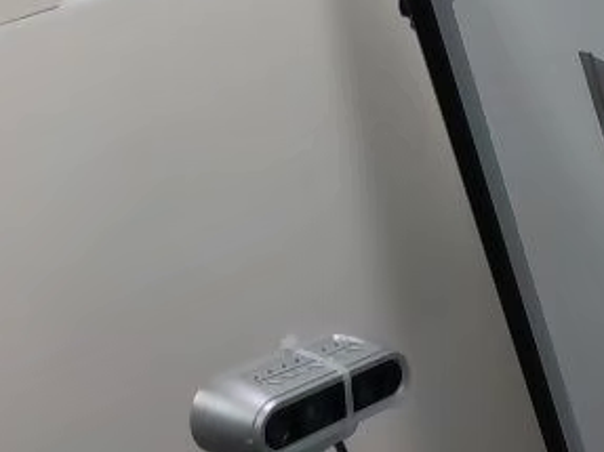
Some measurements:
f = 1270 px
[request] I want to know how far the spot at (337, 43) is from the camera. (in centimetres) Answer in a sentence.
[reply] The camera is 110.9 cm from the spot at (337, 43).
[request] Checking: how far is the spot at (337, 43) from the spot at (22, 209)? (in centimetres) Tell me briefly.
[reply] Looks like 32.1 cm.
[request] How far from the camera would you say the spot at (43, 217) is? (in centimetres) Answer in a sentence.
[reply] It's roughly 117.7 cm from the lens.
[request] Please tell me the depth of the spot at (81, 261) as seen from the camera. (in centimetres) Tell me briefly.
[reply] Looks like 118.0 cm.
